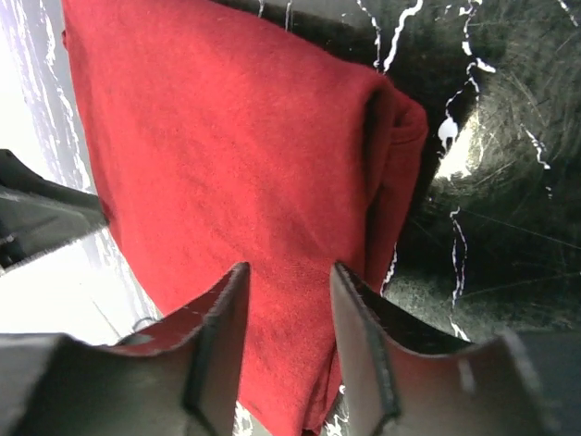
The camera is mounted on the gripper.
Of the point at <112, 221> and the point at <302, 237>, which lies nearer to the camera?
The point at <302, 237>.
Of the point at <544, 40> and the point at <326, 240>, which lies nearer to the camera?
The point at <544, 40>.
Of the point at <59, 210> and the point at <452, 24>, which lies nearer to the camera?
The point at <452, 24>.
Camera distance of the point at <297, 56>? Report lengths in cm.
~11.3 centimetres.
